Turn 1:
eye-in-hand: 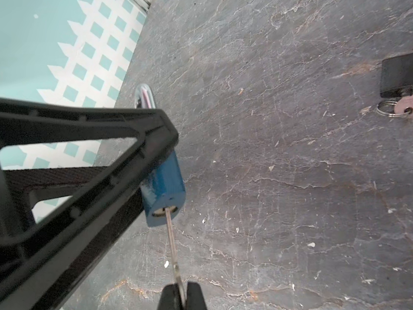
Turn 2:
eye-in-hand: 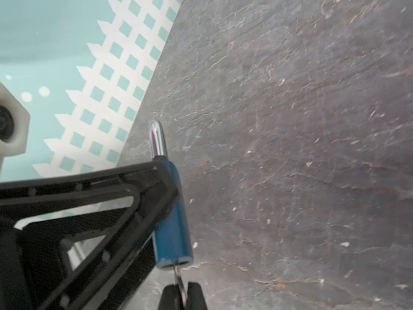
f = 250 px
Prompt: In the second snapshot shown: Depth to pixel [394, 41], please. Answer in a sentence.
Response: Pixel [394, 41] has a depth from the camera of 25.0 cm.

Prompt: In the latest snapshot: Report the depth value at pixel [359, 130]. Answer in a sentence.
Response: Pixel [359, 130] appears at a camera distance of 24.1 cm.

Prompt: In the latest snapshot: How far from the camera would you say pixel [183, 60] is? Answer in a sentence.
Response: The z-distance from the camera to pixel [183, 60] is 53.1 cm.

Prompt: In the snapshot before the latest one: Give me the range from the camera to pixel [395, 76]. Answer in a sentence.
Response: In camera coordinates, pixel [395, 76] has a depth of 20.3 cm.

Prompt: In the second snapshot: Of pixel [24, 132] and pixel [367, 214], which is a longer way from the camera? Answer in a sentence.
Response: Seen from the camera, of pixel [24, 132] and pixel [367, 214] the further one is pixel [367, 214].

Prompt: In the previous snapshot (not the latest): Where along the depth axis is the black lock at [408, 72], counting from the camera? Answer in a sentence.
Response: The depth of the black lock at [408, 72] is 20.0 cm.

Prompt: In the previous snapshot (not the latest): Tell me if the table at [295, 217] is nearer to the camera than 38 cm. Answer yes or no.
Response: Yes.

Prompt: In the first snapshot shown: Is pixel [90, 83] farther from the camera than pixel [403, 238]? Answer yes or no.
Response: Yes.

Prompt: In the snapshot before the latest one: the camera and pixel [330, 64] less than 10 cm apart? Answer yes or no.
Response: No.

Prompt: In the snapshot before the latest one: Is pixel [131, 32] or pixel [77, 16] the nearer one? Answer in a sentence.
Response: In the depth comparison of pixel [131, 32] and pixel [77, 16], the closer one is pixel [77, 16].

